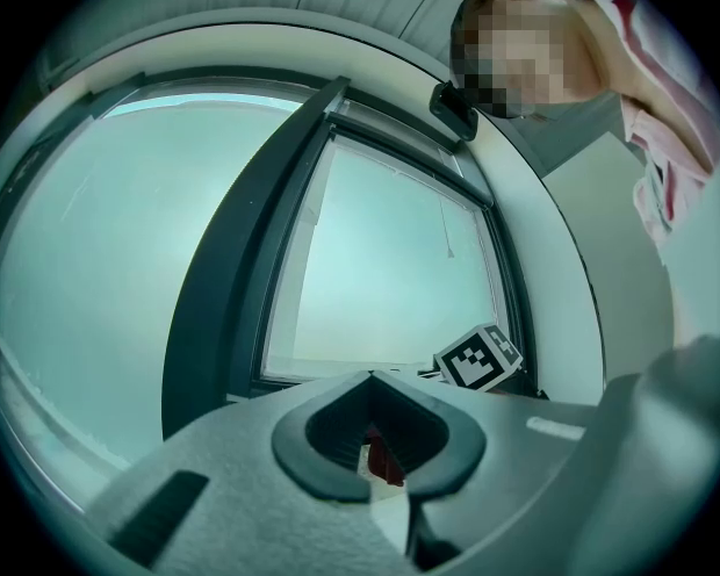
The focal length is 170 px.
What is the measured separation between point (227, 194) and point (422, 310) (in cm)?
51.2

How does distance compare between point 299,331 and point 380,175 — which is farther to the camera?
point 380,175

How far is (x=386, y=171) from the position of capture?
59.7cm

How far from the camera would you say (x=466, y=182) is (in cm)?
63.6

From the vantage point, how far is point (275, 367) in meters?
0.30

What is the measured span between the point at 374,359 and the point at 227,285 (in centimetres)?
31.8

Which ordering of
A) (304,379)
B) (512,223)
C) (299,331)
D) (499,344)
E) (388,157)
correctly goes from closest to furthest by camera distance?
(499,344)
(304,379)
(299,331)
(388,157)
(512,223)

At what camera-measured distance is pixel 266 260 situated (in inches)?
10.75

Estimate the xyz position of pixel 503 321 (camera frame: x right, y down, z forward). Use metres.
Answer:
(0.563, 0.131, 0.567)

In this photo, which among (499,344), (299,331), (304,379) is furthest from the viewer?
(299,331)

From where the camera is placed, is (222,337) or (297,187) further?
(297,187)

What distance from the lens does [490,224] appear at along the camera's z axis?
680 millimetres

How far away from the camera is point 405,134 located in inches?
33.48

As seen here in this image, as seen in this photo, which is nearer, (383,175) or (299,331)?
(299,331)

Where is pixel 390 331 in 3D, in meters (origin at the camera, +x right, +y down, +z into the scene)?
(0.074, 0.105, 0.410)

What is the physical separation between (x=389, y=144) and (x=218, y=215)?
589 millimetres

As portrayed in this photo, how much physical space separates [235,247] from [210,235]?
1.92 inches

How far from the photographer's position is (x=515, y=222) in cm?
62.8

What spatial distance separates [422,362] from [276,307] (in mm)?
370

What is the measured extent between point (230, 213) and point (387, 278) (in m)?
0.37

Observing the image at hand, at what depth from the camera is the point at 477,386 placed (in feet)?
0.46

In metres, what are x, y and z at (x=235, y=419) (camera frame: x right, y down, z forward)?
(-0.050, 0.052, 0.052)

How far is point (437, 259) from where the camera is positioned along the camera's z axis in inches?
21.58
